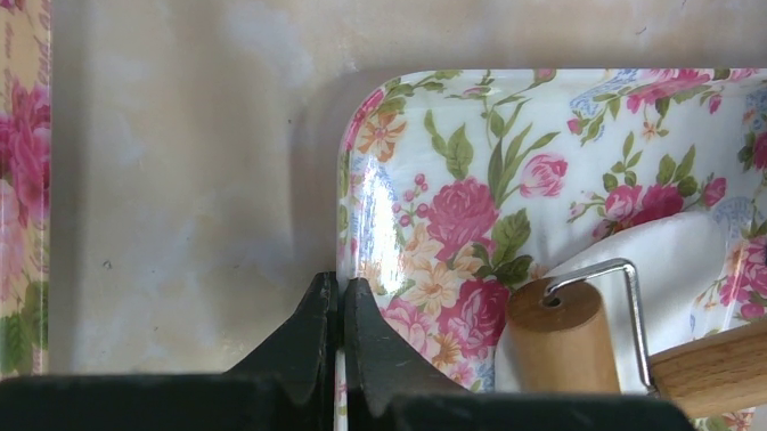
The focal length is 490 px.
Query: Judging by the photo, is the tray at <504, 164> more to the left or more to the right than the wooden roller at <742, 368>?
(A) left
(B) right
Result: A
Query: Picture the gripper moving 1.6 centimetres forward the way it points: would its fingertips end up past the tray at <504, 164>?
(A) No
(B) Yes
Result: A
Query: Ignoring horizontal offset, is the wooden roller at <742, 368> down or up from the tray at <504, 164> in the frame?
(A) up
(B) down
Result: B
